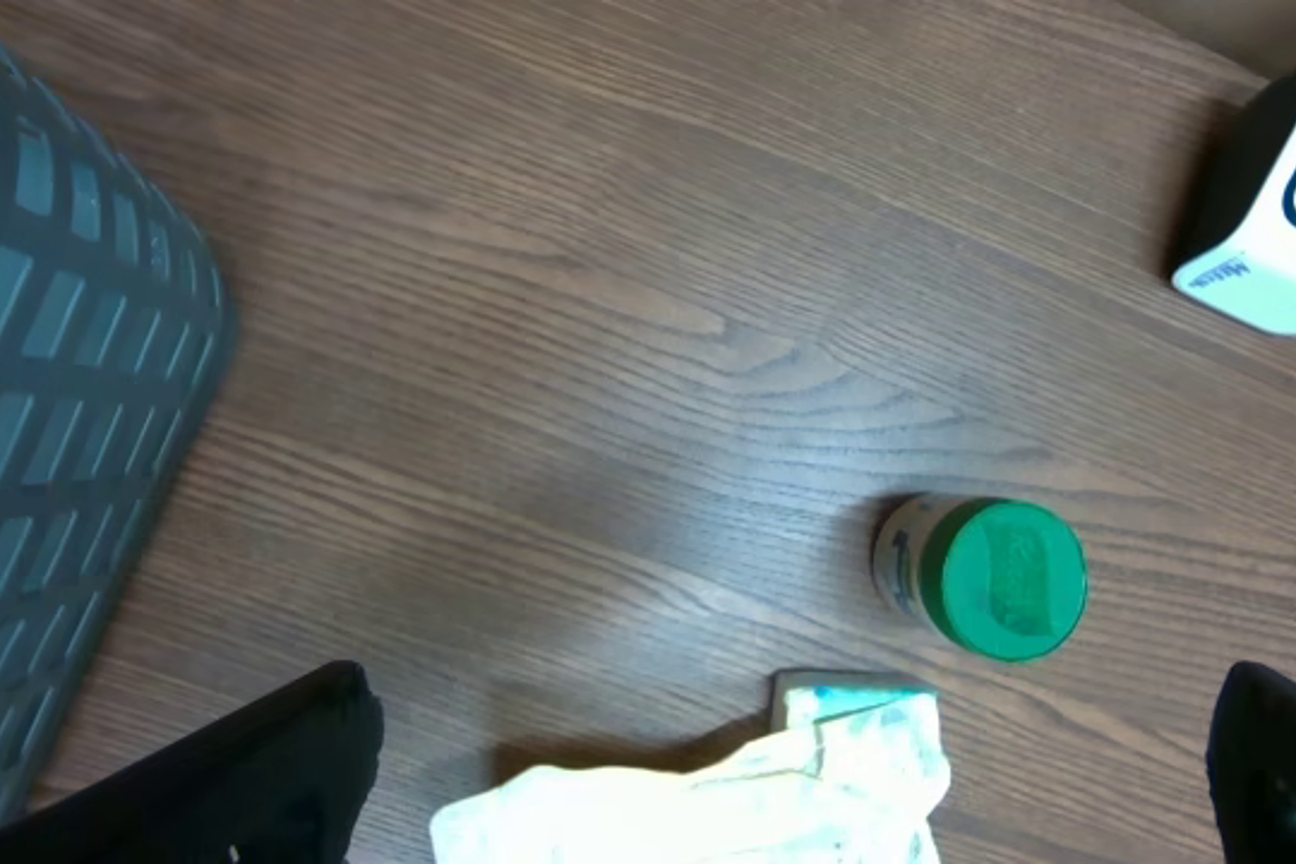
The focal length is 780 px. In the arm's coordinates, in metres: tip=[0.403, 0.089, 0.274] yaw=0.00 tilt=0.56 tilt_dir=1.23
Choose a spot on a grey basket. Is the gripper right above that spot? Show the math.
Grey basket: at (114, 322)
Spot straight below the gripper: (634, 545)
Error right in the image ≈ -0.160 m
Error up in the image ≈ 0.075 m
Image right, in the arm's axes = (cos(yaw), sin(yaw)) = (cos(0.00), sin(0.00)) = (1.000, 0.000)
Image up, in the arm's axes = (-sin(yaw), cos(yaw)) = (0.000, 1.000)
Move = error right * image right + error up * image up = -0.160 * (1.000, 0.000) + 0.075 * (0.000, 1.000) = (-0.160, 0.075) m
Target = tip + move = (0.403, 0.089) + (-0.160, 0.075) = (0.243, 0.164) m
Distance to move = sqrt((-0.160)^2 + 0.075^2) = 0.177 m
Lined up (within 0.02 m)? 0.177 >= 0.02, so no
